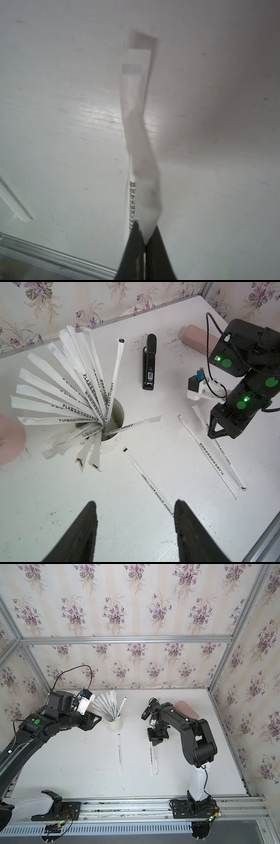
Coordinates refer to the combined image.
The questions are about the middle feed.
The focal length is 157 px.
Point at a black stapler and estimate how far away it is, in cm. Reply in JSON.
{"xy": [150, 362], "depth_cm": 44.4}
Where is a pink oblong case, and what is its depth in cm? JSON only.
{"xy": [197, 338], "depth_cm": 53.7}
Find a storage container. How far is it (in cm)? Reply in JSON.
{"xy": [121, 417], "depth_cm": 31.5}
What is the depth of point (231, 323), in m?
0.25
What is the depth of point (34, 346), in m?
0.47
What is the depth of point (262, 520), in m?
0.38
